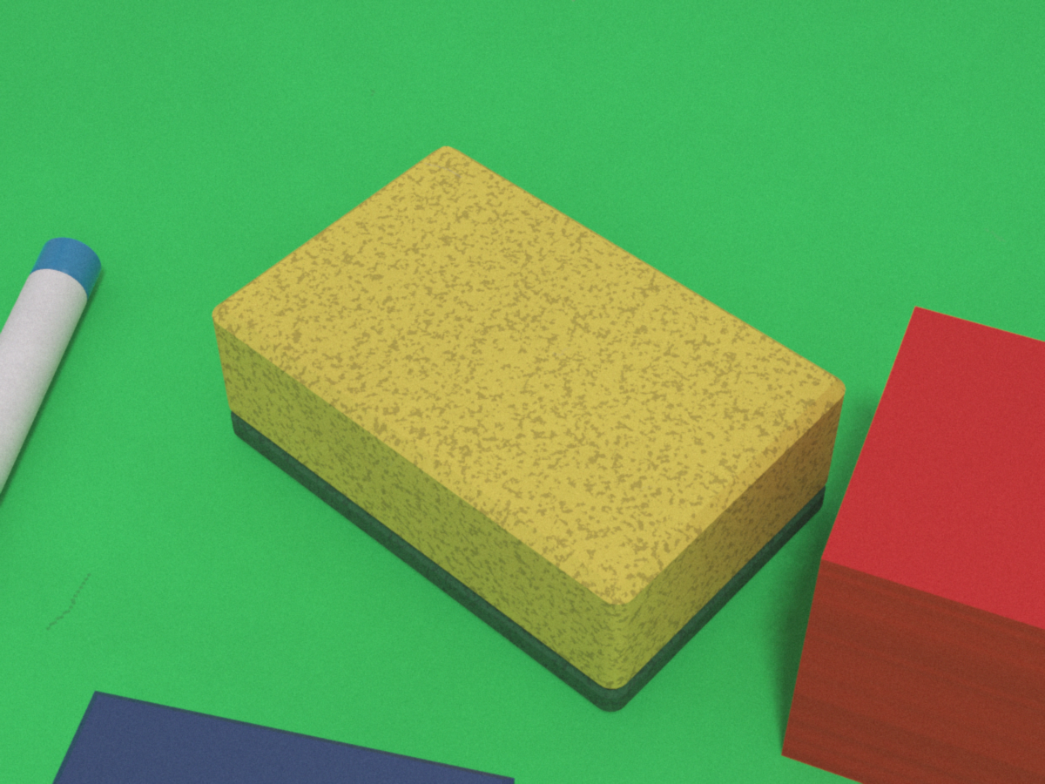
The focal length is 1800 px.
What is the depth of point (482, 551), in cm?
29.3
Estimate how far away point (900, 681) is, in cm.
26.5
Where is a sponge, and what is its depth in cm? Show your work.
Pixel: (530, 418)
Endpoints: (312, 237), (757, 572)
Span in pixels = √((757 - 312)² + (572 - 237)²) = 557 px
Actual span ≈ 9.8 cm
Depth = focal length · actual span / span in pixels = 1800 · 9.8 / 557 = 31.7 cm
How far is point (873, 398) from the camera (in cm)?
34.3
